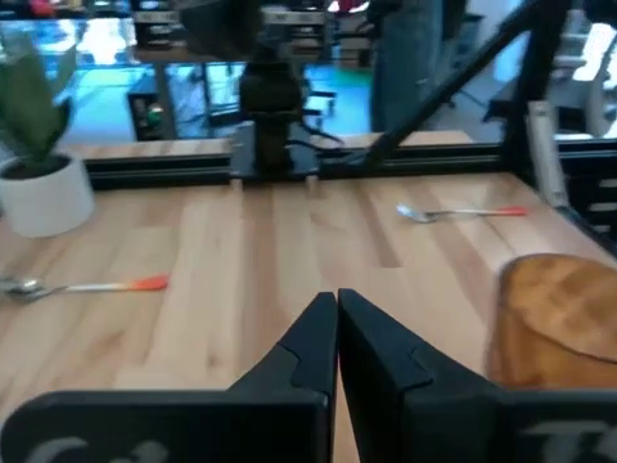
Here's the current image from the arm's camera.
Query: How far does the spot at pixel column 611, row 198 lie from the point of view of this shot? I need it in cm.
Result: 66.9 cm
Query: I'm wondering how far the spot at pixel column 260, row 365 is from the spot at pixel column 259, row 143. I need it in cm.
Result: 53.6 cm
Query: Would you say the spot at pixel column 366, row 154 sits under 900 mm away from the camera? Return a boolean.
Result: true
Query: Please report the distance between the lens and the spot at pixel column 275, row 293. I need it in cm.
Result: 40.2 cm
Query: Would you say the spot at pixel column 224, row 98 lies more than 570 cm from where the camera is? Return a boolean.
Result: false
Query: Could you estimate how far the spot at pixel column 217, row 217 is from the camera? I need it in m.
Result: 0.522 m
